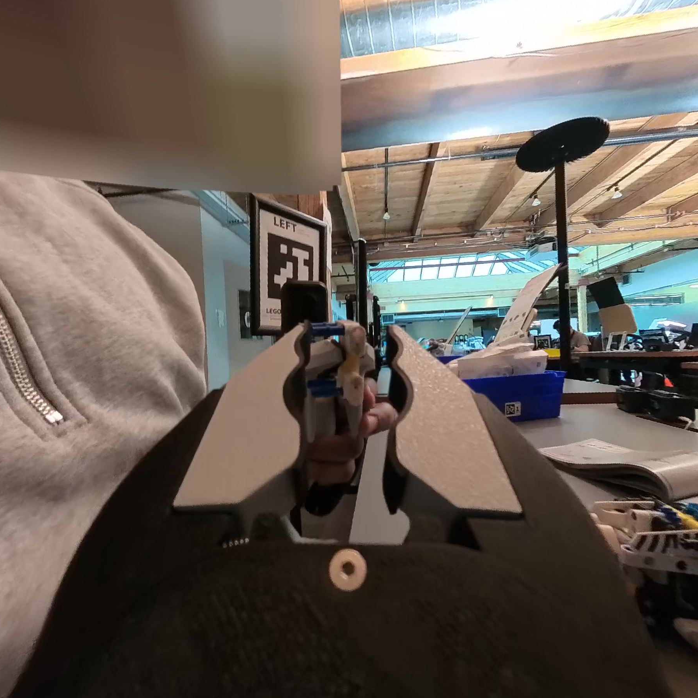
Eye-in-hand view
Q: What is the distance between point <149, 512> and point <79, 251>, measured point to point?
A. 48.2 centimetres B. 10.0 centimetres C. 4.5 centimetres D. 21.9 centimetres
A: D. 21.9 centimetres
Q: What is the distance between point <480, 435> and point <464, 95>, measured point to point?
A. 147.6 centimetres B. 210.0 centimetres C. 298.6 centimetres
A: C. 298.6 centimetres
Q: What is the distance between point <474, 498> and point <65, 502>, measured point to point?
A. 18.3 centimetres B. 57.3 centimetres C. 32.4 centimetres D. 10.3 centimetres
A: A. 18.3 centimetres
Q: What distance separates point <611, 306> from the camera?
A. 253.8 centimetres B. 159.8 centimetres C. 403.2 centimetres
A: A. 253.8 centimetres
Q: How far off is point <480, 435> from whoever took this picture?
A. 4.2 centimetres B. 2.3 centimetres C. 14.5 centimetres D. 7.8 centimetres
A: D. 7.8 centimetres
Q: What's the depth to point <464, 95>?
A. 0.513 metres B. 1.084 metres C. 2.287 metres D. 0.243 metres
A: C. 2.287 metres
